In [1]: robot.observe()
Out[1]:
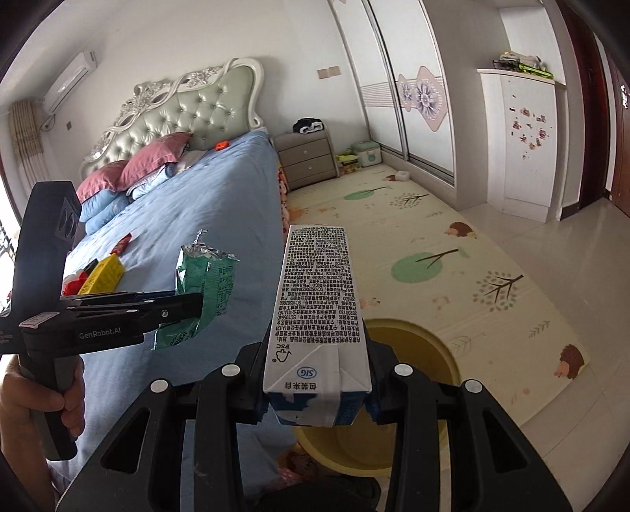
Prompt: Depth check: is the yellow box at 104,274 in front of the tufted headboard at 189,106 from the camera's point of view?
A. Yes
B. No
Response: A

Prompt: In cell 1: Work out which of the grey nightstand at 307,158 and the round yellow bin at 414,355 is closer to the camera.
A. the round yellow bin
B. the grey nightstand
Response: A

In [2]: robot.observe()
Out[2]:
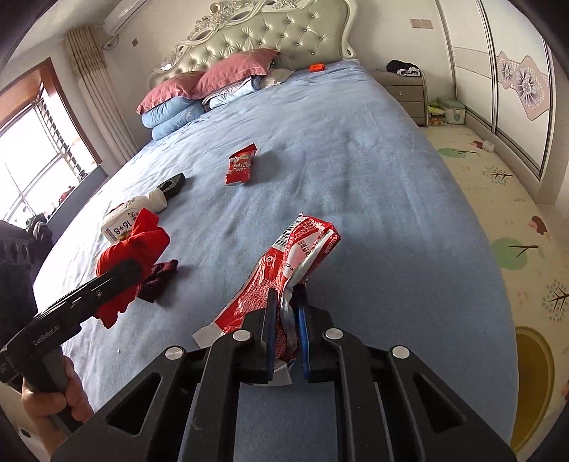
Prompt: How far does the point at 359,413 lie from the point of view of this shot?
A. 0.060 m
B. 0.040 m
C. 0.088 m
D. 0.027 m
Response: B

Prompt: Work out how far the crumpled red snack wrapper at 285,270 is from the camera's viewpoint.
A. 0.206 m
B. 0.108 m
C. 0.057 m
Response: B

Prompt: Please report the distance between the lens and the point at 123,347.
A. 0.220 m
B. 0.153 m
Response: B

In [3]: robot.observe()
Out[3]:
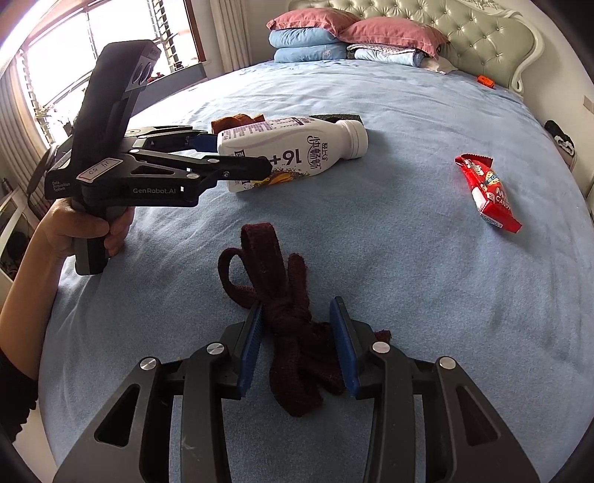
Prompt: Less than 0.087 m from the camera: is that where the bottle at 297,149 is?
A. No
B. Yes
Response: A

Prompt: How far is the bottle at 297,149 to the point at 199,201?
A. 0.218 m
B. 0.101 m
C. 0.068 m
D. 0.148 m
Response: B

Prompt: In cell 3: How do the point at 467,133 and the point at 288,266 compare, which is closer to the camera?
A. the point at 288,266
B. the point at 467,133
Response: A

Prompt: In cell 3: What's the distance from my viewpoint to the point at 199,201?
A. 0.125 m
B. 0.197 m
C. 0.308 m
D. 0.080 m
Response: B

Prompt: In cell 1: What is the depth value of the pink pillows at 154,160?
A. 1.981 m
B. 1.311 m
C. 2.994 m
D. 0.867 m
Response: B

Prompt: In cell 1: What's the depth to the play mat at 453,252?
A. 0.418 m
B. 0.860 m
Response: B

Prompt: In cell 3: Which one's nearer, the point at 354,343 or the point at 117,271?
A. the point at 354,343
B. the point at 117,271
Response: A

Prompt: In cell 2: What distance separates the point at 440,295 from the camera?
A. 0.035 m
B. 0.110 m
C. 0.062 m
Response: B

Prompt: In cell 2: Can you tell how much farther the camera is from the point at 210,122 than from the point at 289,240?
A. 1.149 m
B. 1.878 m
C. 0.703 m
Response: C

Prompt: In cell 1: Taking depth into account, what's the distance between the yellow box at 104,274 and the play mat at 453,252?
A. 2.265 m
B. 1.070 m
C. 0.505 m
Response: B

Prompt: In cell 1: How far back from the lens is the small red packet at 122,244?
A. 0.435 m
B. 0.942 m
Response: A

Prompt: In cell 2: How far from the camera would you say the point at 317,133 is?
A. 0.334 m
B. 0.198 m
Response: A

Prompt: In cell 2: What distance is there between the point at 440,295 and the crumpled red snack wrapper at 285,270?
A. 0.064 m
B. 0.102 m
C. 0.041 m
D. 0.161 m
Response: B

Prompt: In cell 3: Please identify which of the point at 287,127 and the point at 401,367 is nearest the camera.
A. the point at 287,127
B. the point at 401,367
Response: B

